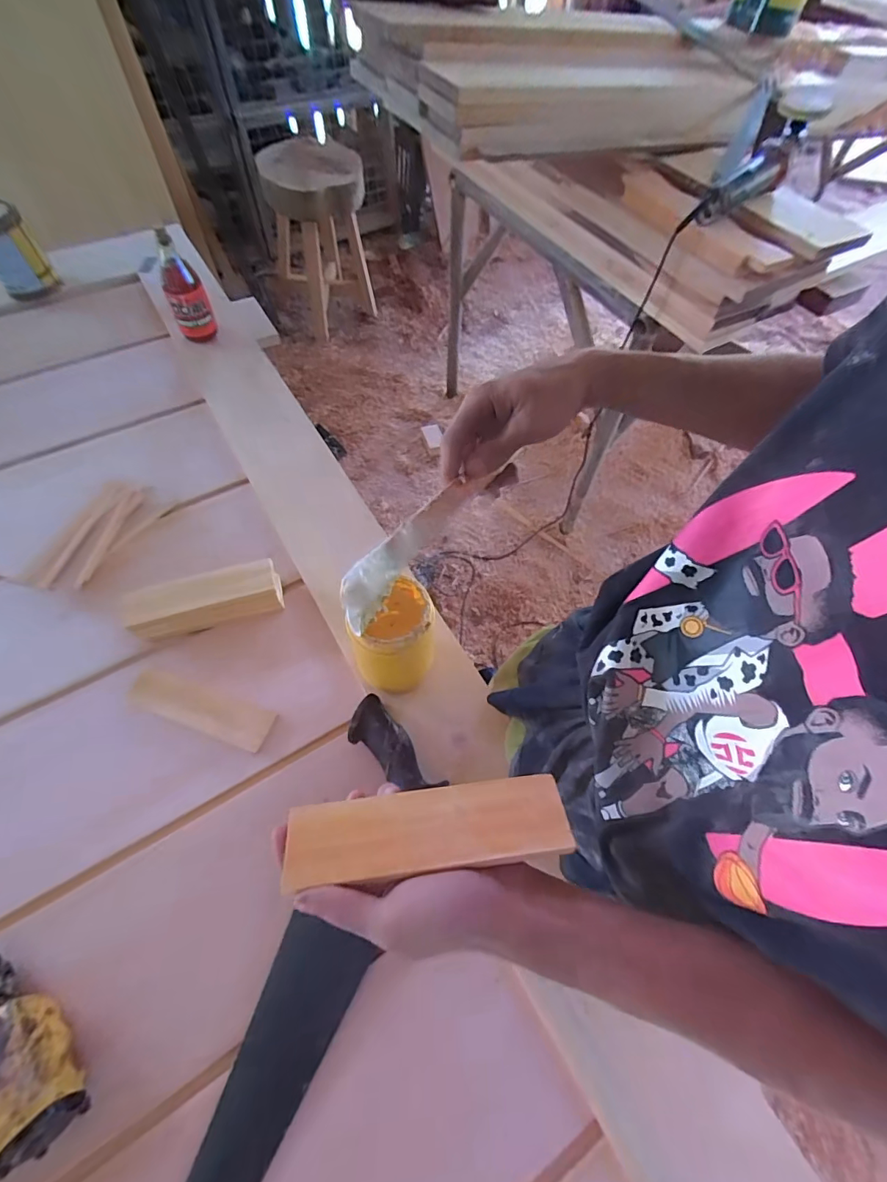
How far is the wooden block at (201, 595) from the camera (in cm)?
63.3
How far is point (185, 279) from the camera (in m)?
0.83
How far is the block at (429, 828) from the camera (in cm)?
31.1
